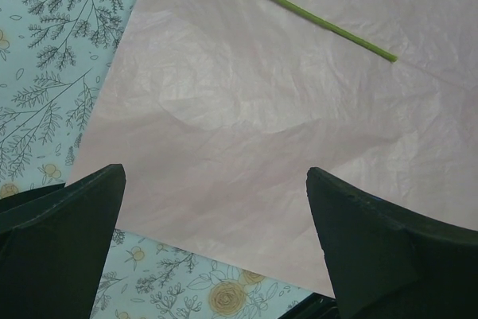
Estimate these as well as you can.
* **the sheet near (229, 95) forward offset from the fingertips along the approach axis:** 5.7 in
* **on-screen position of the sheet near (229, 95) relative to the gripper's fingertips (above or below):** above
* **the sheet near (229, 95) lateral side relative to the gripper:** right
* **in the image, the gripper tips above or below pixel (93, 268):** above
